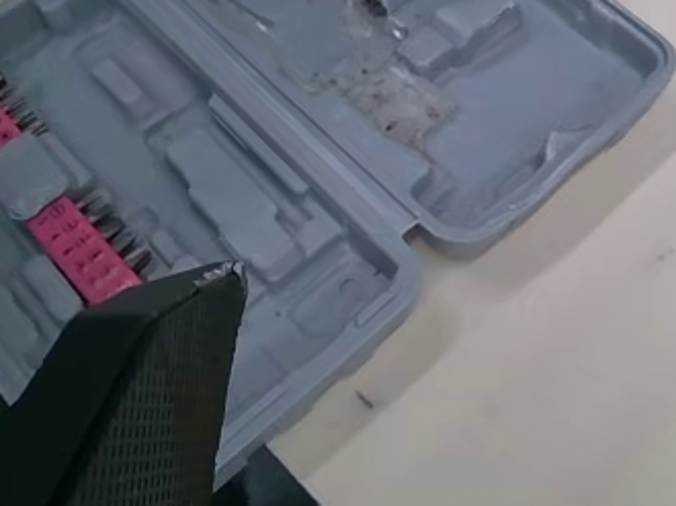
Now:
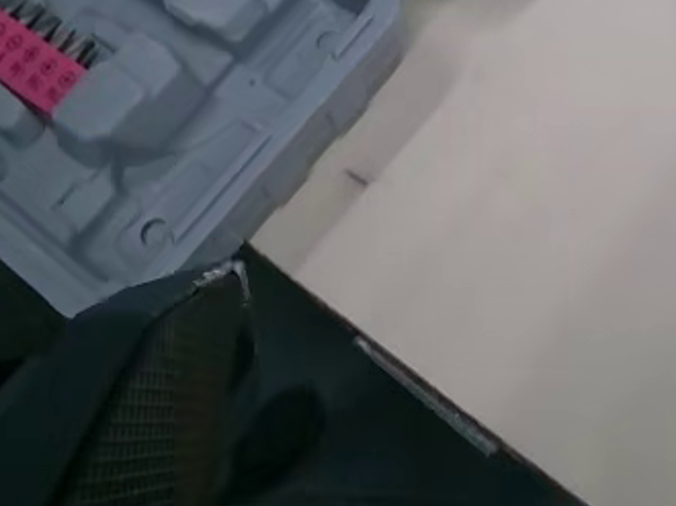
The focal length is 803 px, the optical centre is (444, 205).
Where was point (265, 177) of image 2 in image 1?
[280, 419]
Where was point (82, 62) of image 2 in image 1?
[138, 271]
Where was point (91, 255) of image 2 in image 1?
hidden
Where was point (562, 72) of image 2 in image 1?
[542, 363]
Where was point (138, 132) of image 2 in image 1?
hidden
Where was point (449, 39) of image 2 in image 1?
[453, 311]
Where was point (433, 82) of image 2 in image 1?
[433, 348]
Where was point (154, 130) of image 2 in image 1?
hidden
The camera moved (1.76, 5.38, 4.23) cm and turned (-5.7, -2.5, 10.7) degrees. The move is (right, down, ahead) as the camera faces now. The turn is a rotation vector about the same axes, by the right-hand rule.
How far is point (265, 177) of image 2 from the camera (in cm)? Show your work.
In image 1: (280, 419)
Lens distortion: small
Without the rotation = (280, 419) rotated by (5.7, 2.5, -10.7) degrees = (353, 357)
Shift in y = 357 - 177 = 180 px
Pixels from centre = 357 - 205 = 152 px
Depth = (focal length · move down - pixels from centre · move ahead) / shift = (803 · 5.38 - 152 · 4.23) / 180 = (4320.14 - 642.96) / 180 = 3677.18 / 180 = 20.4 cm
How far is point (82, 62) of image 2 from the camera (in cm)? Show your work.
In image 1: (138, 271)
Lens distortion: small
Without the rotation = (138, 271) rotated by (5.7, 2.5, -10.7) degrees = (189, 242)
Shift in y = 242 - 62 = 180 px
Pixels from centre = 242 - 205 = 37 px
Depth = (focal length · move down - pixels from centre · move ahead) / shift = (803 · 5.38 - 37 · 4.23) / 180 = (4320.14 - 156.51) / 180 = 4163.63 / 180 = 23.1 cm
